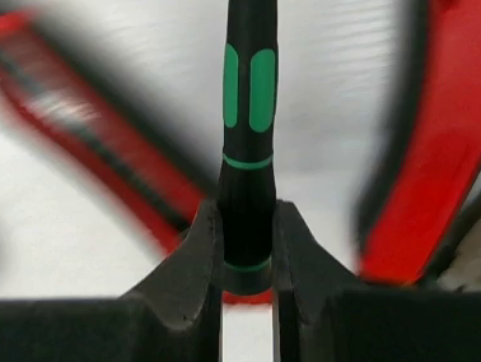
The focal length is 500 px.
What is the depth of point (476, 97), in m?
0.146
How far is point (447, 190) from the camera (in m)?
0.164
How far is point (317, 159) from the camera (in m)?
0.180
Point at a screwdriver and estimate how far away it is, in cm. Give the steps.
Pixel: (246, 189)
Edges: (224, 60), (276, 61)
Span in pixels = sqrt((276 - 224)^2 + (61 - 60)^2) = 52 px
True span ≈ 1.2 cm
Distance from the camera = focal length * true span / span in pixels = 500 * 1.2 / 52 = 11.5 cm
